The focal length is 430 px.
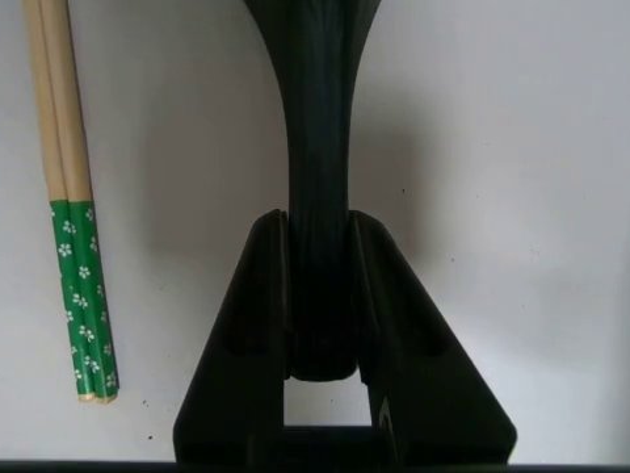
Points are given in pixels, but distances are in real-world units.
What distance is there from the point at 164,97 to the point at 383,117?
79 mm

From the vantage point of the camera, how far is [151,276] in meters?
0.162

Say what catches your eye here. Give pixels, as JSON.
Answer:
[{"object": "black spoon", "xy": [315, 118]}]

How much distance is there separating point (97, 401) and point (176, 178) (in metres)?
0.095

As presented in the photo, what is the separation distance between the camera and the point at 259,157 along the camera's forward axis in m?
0.155

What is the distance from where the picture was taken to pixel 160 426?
0.172m

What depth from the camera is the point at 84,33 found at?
147mm

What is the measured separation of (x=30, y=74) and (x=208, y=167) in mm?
72

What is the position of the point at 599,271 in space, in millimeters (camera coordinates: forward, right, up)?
(161, 102, -13)

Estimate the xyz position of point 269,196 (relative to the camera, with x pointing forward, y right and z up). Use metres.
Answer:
(0.157, -0.017, 0.015)

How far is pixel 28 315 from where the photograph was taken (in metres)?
0.162

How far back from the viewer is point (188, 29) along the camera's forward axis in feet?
0.484

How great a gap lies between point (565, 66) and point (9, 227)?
0.681ft

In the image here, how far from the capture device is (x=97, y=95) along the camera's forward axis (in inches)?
5.94

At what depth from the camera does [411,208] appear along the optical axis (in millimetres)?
156
